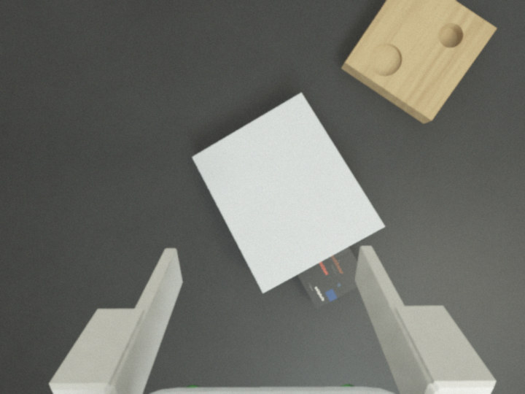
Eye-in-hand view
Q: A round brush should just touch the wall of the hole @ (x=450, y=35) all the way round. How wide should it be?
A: about 1.9 centimetres
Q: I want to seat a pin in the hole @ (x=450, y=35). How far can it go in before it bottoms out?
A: about 0.7 centimetres
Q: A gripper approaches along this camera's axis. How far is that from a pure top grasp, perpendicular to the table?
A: about 4 deg
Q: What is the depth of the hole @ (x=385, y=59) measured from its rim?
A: about 0.3 centimetres
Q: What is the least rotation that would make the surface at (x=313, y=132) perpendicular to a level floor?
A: about 79 deg
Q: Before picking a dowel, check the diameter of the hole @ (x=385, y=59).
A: about 2.6 centimetres
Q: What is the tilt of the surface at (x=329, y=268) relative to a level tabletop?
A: about 0 deg
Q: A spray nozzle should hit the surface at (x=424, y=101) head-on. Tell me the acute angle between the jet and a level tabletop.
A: about 90 deg
